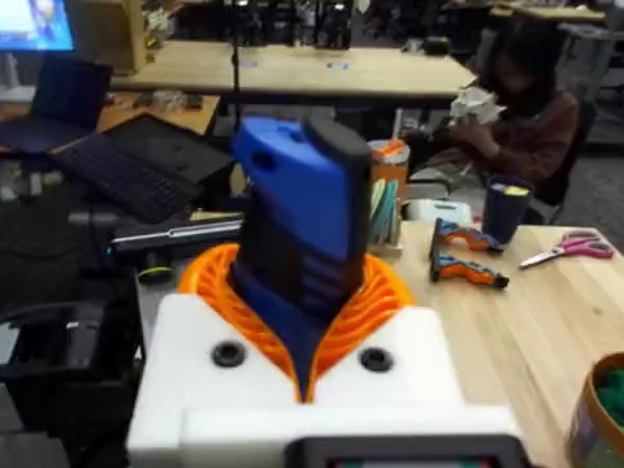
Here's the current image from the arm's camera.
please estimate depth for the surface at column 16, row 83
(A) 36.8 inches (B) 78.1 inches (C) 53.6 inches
B
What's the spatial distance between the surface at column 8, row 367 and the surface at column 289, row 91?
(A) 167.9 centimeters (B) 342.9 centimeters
A
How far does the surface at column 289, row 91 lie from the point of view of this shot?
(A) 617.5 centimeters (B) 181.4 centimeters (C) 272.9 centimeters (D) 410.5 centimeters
B
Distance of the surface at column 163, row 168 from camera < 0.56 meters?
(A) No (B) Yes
A
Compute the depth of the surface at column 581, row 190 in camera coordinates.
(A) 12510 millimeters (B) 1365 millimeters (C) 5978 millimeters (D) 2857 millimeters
D
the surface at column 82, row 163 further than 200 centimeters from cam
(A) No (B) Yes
A
